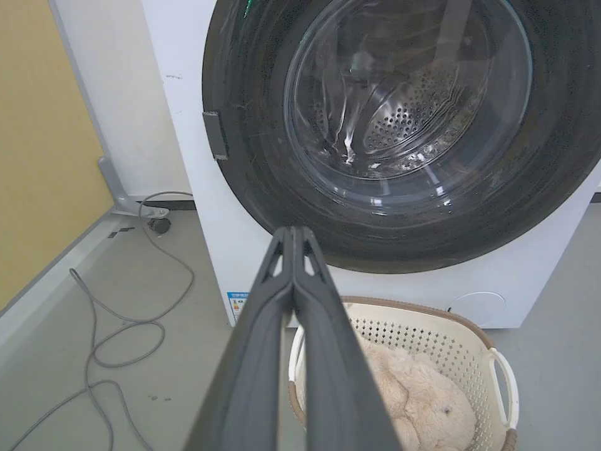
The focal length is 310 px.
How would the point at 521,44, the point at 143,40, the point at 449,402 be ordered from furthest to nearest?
the point at 143,40 > the point at 449,402 > the point at 521,44

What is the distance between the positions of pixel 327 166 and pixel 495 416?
420 millimetres

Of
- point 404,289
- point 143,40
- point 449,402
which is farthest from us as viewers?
point 143,40

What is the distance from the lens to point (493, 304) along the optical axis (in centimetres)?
58.1

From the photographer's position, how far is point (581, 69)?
0.315 meters

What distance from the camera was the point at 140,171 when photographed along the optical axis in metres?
1.077

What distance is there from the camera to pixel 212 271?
0.869 meters

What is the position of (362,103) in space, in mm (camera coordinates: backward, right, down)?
(-427, 87, -173)

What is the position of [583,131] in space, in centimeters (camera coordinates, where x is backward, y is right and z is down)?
(-34.5, 33.5, -11.2)

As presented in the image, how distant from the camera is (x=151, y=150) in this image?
1025 mm

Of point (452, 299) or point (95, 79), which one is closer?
point (452, 299)

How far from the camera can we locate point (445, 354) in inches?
21.13

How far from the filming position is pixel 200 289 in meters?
0.817

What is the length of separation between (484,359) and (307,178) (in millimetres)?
391

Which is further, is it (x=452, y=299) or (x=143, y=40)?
(x=143, y=40)

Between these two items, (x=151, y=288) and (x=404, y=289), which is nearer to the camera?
(x=404, y=289)

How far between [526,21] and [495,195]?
0.210 meters

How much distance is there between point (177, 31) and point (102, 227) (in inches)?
36.30

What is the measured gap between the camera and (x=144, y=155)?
103.8 centimetres

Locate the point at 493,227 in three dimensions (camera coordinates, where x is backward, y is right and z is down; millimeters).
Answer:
(-434, 276, 3)

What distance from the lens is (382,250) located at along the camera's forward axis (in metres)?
0.478

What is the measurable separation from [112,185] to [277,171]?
86.7 cm

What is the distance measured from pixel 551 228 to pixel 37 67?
1182 millimetres
